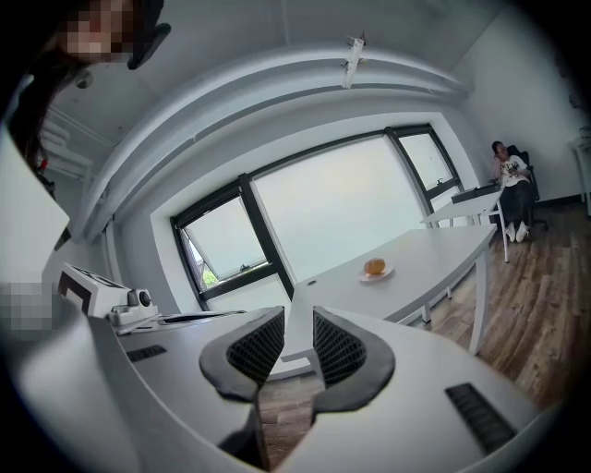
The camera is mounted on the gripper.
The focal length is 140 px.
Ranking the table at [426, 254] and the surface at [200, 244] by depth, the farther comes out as the surface at [200, 244].
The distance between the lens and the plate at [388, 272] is 1.5 feet.
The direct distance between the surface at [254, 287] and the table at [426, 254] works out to 4.1 feet.
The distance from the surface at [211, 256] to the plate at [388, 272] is 5.3 feet.
